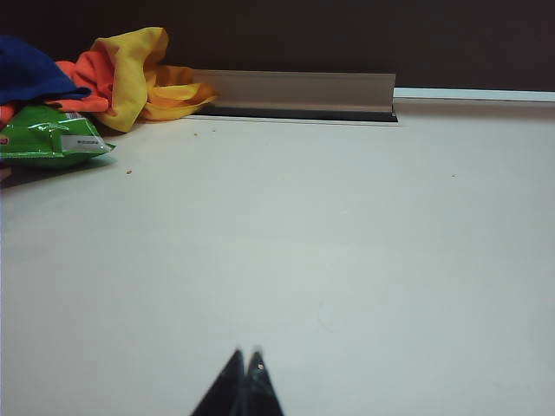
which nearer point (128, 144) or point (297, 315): point (297, 315)
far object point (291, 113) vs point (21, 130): point (291, 113)
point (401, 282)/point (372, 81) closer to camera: point (401, 282)
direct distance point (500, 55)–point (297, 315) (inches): 24.8
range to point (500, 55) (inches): 26.7
